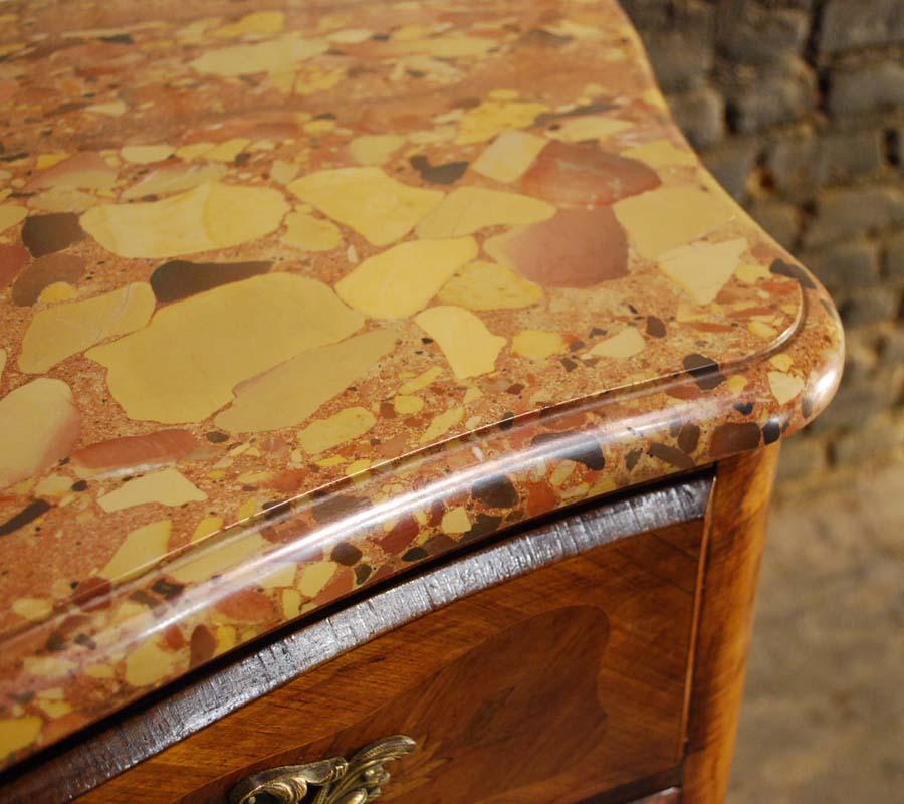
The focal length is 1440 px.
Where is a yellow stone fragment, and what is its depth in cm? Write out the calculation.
Position in the image: (220, 345)
Opposite edges: (109, 389), (336, 298)
Span in pixels = √((336 - 109)² + (389 - 298)²) = 245 px
Actual span ≈ 9.4 cm
Distance from the camera = focal length × actual span / span in pixels = 1440 × 9.4 / 245 = 55.2 cm
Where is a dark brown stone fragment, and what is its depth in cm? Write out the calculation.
Position in the image: (199, 276)
Opposite edges: (151, 284), (272, 263)
Span in pixels = √((272 - 151)² + (284 - 263)²) = 123 px
Actual span ≈ 5.0 cm
Distance from the camera = focal length × actual span / span in pixels = 1440 × 5.0 / 123 = 58.5 cm
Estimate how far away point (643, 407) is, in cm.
51.7
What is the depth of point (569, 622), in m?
0.566
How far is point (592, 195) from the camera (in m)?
0.623
